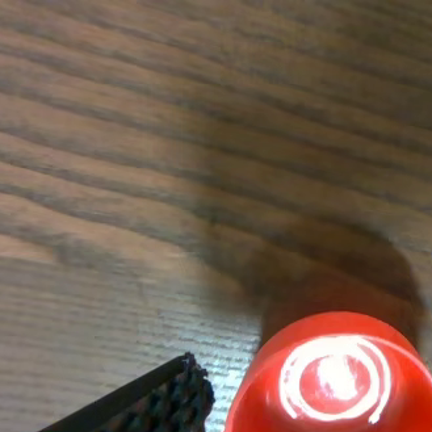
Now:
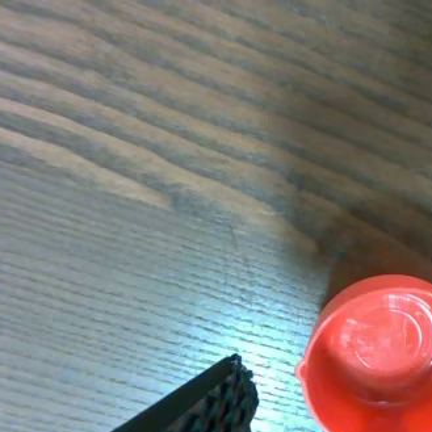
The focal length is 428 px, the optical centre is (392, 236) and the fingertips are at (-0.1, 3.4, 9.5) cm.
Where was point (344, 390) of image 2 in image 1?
out of view
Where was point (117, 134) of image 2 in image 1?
out of view
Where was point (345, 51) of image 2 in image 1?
[247, 57]
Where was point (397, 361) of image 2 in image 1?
[345, 408]
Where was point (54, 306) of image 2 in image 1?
out of view
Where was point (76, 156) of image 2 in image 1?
out of view
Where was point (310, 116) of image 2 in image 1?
[213, 137]
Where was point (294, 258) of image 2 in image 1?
[216, 302]
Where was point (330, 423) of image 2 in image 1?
out of view
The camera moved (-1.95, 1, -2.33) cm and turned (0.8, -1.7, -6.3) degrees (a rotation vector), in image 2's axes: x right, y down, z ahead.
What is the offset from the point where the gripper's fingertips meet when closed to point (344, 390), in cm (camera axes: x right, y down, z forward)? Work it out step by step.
Match in image 1: out of view, so can't triangulate
Depth by eye ≈ 16.8 cm
Right of the camera = (x - centre x) · depth / focal length = (344 - 392) · 16.8 / 428 = -1.9 cm
Down from the camera = (y - centre y) · depth / focal length = (390 - 236) · 16.8 / 428 = 6.0 cm
Offset = (right, down, depth) - fingertips = (-1.9, 6.0, 16.8) - (-0.1, 3.4, 9.5) = (-1.8, 2.6, 7.3) cm
Between the fingers? no
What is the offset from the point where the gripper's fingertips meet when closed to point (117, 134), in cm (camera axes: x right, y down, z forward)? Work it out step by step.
Match in image 1: out of view, so can't triangulate
Depth by eye ≈ 16.0 cm
Right of the camera = (x - centre x) · depth / focal length = (117 - 392) · 16.0 / 428 = -10.3 cm
Down from the camera = (y - centre y) · depth / focal length = (134 - 236) · 16.0 / 428 = -3.8 cm
Offset = (right, down, depth) - fingertips = (-10.3, -3.8, 16.0) - (-0.1, 3.4, 9.5) = (-10.2, -7.2, 6.5) cm
Between the fingers? no
